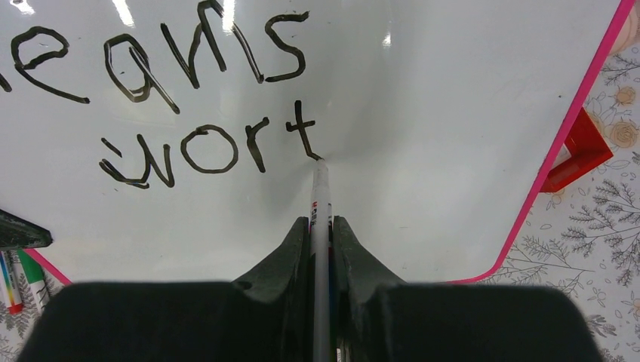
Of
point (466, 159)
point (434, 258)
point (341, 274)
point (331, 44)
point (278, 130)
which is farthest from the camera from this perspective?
point (434, 258)

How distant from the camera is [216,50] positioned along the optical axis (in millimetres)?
143

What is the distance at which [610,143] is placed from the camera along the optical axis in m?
0.32

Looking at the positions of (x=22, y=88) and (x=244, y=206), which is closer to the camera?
(x=22, y=88)

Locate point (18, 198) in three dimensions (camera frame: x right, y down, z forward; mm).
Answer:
(-180, 8, 191)

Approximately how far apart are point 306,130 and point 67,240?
181mm

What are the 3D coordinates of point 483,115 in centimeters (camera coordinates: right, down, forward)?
(8.6, -3.7, 17.5)

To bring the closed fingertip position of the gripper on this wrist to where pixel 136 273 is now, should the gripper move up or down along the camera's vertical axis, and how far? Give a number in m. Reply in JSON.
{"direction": "down", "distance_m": 0.048}

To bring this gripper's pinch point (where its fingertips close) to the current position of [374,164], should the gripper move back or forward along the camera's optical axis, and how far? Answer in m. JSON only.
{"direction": "forward", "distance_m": 0.042}

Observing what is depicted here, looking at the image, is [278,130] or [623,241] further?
[623,241]

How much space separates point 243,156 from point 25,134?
10.9cm

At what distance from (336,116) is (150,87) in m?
0.09

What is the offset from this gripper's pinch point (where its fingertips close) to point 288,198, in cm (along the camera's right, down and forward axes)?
(-2.1, -1.0, 5.5)

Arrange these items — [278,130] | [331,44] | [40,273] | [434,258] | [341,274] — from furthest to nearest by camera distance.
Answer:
[40,273] > [434,258] > [278,130] > [331,44] > [341,274]

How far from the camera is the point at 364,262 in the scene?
0.09 metres

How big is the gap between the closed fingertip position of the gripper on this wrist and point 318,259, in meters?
0.04

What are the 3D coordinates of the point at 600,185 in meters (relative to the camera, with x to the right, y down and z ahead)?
(0.277, 0.000, 0.322)

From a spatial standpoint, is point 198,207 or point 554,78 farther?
point 198,207

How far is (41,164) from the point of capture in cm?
17.6

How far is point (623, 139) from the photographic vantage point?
32.4cm

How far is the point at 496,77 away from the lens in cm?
16.0

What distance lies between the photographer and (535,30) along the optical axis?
147 mm

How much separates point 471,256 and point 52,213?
29.8 centimetres

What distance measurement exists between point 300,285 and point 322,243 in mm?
35

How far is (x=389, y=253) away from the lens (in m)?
0.25

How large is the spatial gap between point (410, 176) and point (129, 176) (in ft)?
0.54

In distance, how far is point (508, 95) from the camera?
0.550 feet
